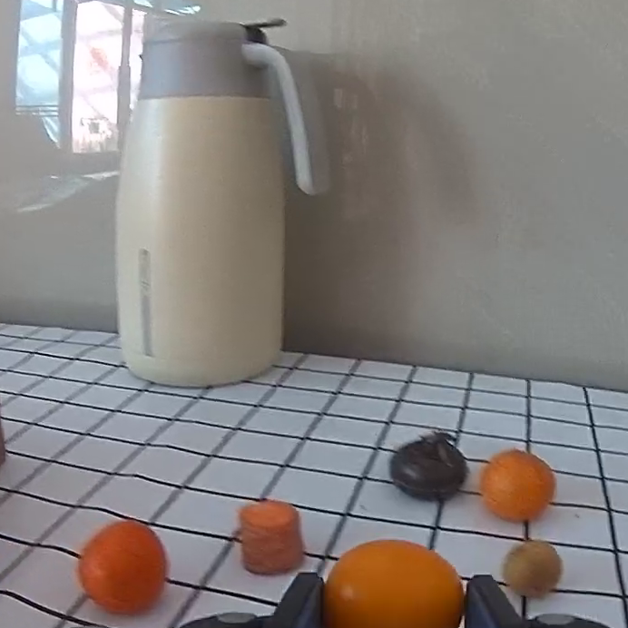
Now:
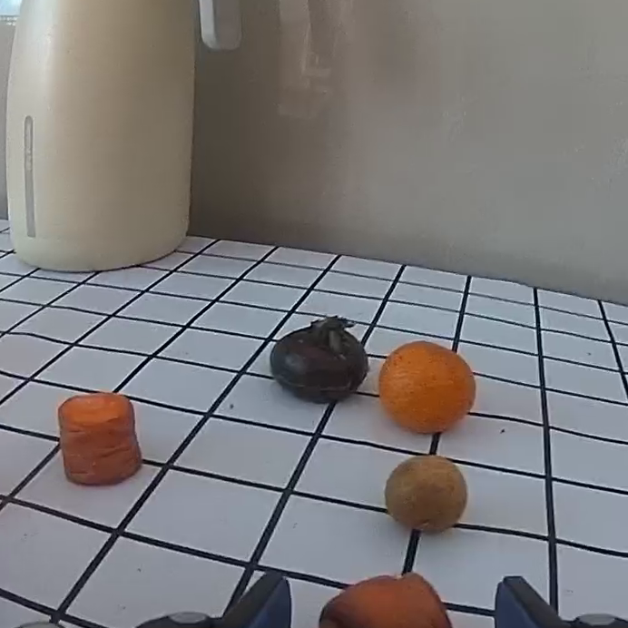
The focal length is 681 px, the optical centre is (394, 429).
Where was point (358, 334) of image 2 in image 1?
[454, 443]
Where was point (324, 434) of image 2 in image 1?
[441, 526]
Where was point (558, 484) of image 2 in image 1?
[624, 554]
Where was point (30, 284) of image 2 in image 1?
[150, 398]
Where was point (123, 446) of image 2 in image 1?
[293, 543]
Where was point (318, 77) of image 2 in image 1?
[388, 207]
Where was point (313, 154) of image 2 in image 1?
[386, 276]
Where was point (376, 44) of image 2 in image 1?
[437, 176]
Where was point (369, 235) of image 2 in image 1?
[437, 344]
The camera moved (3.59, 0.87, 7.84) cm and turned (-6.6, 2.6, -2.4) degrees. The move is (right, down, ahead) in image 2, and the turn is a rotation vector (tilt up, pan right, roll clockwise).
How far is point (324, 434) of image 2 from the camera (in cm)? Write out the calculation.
In image 1: (441, 526)
Lens distortion: small
Corrected for the turn = (441, 526) rotated by (6.6, -2.6, 2.4) degrees = (407, 448)
Disparity in x = 407 − 324 = 83 px
Pixels from centre = 407 − 394 = 13 px
Depth = (focal length × move right − pixels from centre × move ahead) ÷ disparity = (681 × 3.59 − 13 × 7.84) ÷ 83 = (2444.79 − 101.92) ÷ 83 = 2342.87 ÷ 83 = 28.2 cm
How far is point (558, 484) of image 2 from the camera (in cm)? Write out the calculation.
In image 1: (624, 554)
Lens distortion: too large to triangulate
Depth by eye ≈ 26.5 cm
